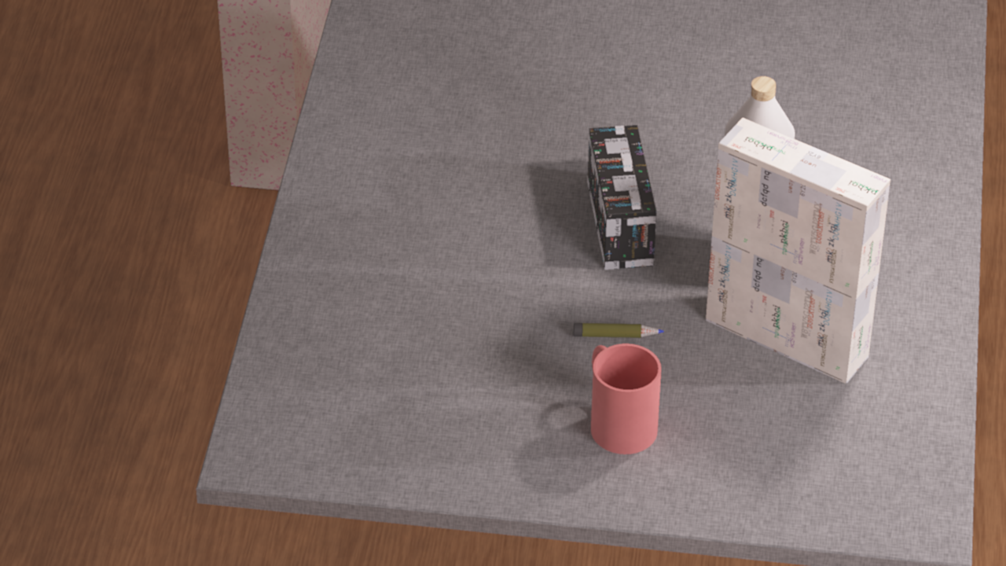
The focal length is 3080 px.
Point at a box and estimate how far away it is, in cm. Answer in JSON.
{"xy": [622, 197], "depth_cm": 400.8}
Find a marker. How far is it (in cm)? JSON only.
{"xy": [613, 330], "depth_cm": 394.8}
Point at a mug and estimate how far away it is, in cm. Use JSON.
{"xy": [625, 398], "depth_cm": 374.3}
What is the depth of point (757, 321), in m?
3.928
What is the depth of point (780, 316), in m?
3.897
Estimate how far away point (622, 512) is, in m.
3.740
